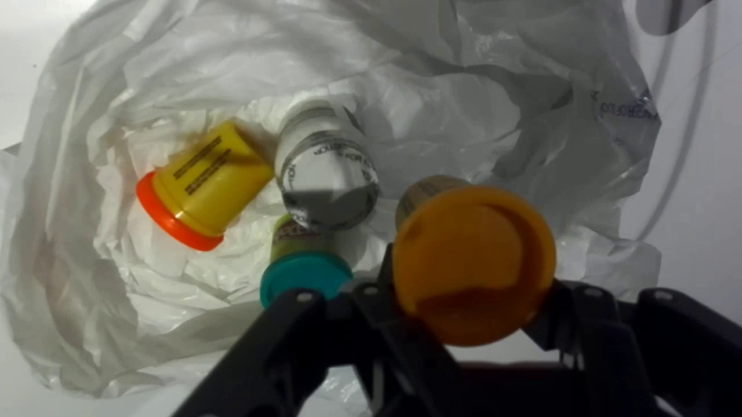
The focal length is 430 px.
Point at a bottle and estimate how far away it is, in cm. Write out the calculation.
Location: (475, 251)
Endpoints: (392, 255), (554, 270)
Apparent size = sqrt((554 - 392)^2 + (270 - 255)^2) = 163 px
Actual size ≈ 5.0 cm
Depth = focal length * actual size / apparent size = 430 * 5.0 / 163 = 13.2 cm
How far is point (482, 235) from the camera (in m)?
0.129
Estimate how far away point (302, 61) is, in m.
0.204
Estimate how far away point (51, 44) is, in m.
0.204
